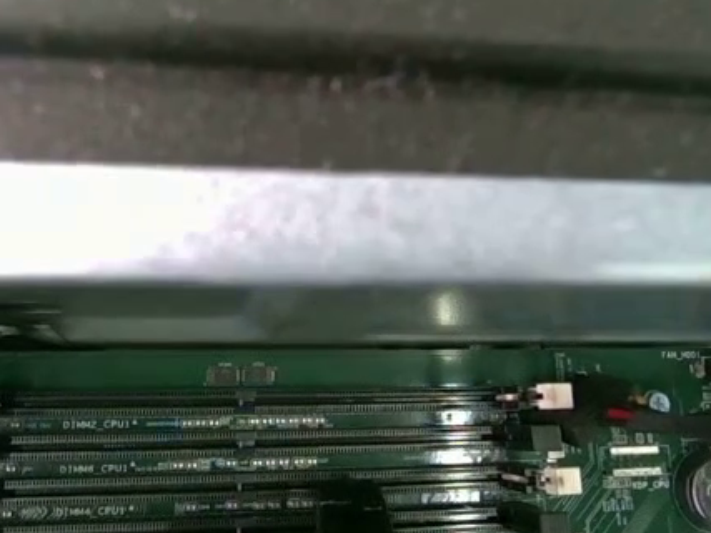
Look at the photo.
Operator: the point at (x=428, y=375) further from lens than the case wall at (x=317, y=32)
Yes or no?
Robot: Yes.
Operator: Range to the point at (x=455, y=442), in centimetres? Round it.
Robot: That's 18 centimetres.
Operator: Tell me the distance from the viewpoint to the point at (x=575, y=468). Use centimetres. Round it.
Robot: About 17 centimetres from the camera.
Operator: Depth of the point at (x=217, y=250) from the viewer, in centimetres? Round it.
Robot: I'd estimate 3 centimetres.
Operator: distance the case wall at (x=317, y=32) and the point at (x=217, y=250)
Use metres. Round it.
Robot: Best guess: 0.01 metres.
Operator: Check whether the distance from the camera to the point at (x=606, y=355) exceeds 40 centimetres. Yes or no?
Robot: No.
